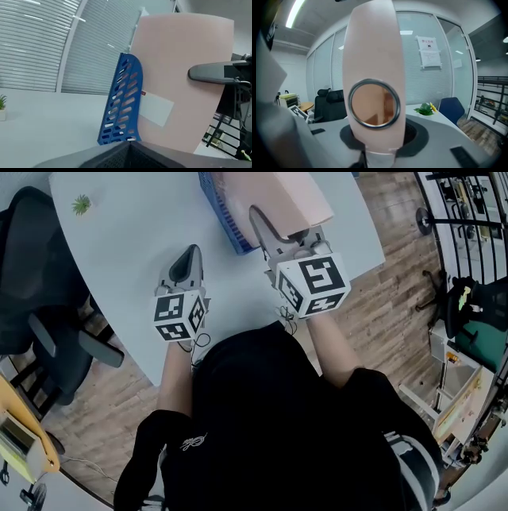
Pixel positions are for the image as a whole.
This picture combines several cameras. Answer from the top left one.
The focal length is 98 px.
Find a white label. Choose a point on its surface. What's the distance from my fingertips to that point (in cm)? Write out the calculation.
Where the fingertips would meet: at (135, 138), depth ≈ 11.0 cm
White label: at (156, 110), depth ≈ 19.8 cm
Forward = object depth − fingertip depth = 19.8 − 11.0 = 8.8 cm
Right of the fingertips ≈ 4.9 cm
Down from the fingertips ≈ -1.8 cm
Straight-line distance = √(forward² + right² + down²) = √(8.8² + 4.9² + (-1.8)²) = 10.2 cm
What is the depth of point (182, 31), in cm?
16.5
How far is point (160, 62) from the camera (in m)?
0.198
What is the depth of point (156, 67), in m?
0.203
